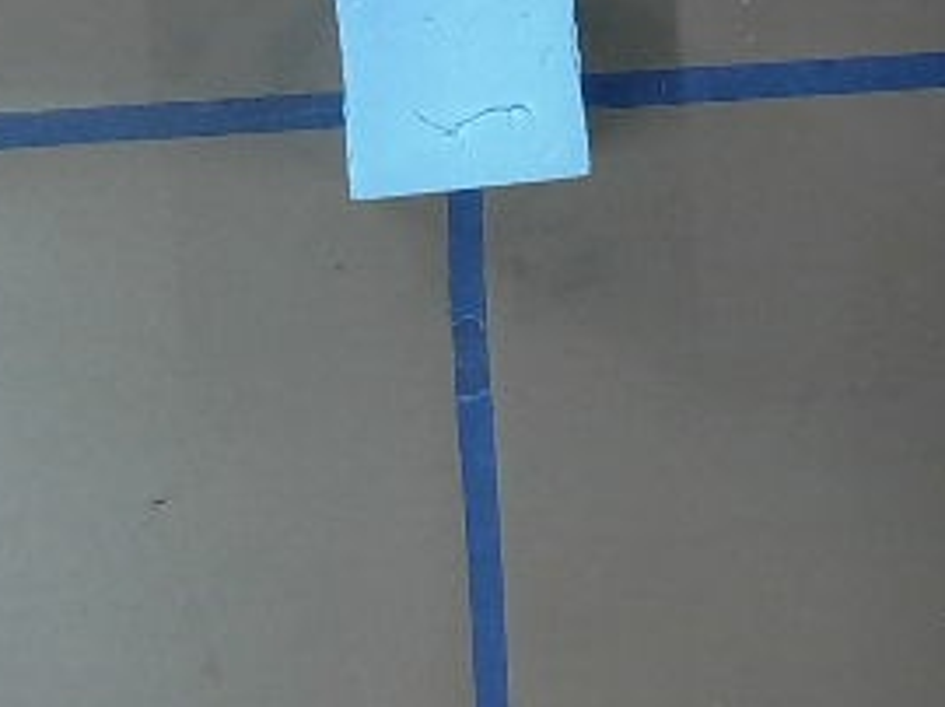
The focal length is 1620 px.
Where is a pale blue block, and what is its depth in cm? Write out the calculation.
Location: (463, 89)
Edges: (343, 74), (576, 53)
Size in the image = sqrt((576 - 343)^2 + (74 - 53)^2) = 234 px
Physical size: about 5.7 cm
Distance from the camera = focal length * physical size / size in the image = 1620 * 5.7 / 234 = 39.5 cm
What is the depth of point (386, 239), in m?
0.462
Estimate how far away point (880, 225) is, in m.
0.463
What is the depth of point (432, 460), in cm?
47.2
